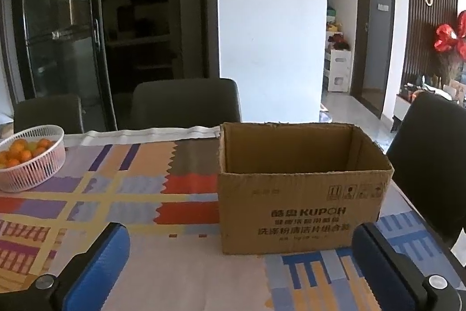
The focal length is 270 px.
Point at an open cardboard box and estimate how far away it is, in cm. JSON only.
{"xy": [302, 201], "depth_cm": 33.4}
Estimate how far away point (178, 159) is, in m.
0.639
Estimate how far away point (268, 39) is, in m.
1.403
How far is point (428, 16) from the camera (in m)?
1.934
